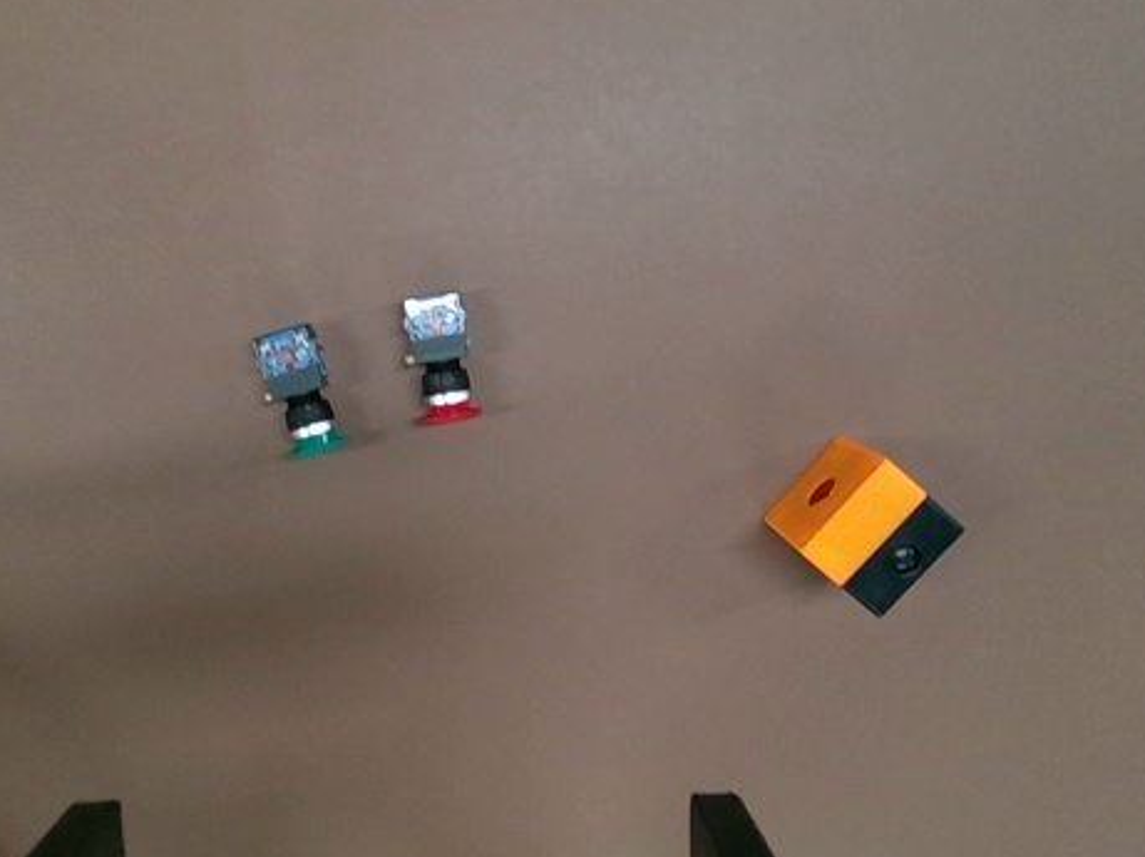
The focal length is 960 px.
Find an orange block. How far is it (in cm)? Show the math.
Pixel: (845, 507)
Endpoints: (803, 554), (888, 460)
Size in the image = √((888 − 803)² + (554 − 460)²) = 127 px
Real size ≈ 7.1 cm
Distance = focal length × real size ÷ size in the image = 960 × 7.1 ÷ 127 = 53.7 cm
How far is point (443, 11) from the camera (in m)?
0.554
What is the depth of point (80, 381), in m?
0.603
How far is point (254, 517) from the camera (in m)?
0.622
